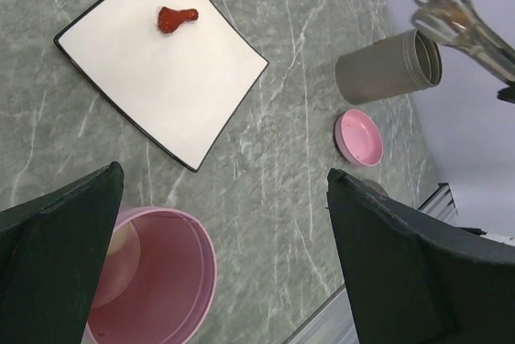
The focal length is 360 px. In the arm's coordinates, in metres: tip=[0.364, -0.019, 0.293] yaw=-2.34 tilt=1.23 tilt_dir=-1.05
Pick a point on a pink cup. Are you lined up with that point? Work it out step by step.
Pink cup: pixel (162, 304)
Going straight down, the gripper lands at: (66, 201)
Offset right in the image ≈ 0.069 m
Offset up in the image ≈ -0.090 m
Image right, in the arm's axes = (cos(yaw), sin(yaw)) = (cos(-2.34), sin(-2.34)) = (-0.696, -0.718)
Image up, in the arm's axes = (-sin(yaw), cos(yaw)) = (0.718, -0.696)
Move = offset right · image right + offset up · image up = 0.069 · (-0.696, -0.718) + (-0.090) · (0.718, -0.696) = (-0.113, 0.013) m
New position = tip + move = (0.364, -0.019) + (-0.113, 0.013) = (0.251, -0.006) m
Distance to move = √((-0.113)² + 0.013²) = 0.114 m
Lined up (within 0.02 m)? 0.114 ≥ 0.02, so no
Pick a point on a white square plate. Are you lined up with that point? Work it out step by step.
White square plate: pixel (179, 83)
Going straight down, the gripper lands at: (66, 201)
Offset right in the image ≈ 0.112 m
Offset up in the image ≈ 0.152 m
Image right, in the arm's axes = (cos(yaw), sin(yaw)) = (cos(-2.34), sin(-2.34)) = (-0.696, -0.718)
Image up, in the arm's axes = (-sin(yaw), cos(yaw)) = (0.718, -0.696)
Move = offset right · image right + offset up · image up = 0.112 · (-0.696, -0.718) + 0.152 · (0.718, -0.696) = (0.031, -0.186) m
New position = tip + move = (0.364, -0.019) + (0.031, -0.186) = (0.395, -0.205) m
Distance to move = √(0.031² + (-0.186)²) = 0.189 m
Lined up (within 0.02 m)? 0.189 ≥ 0.02, so no
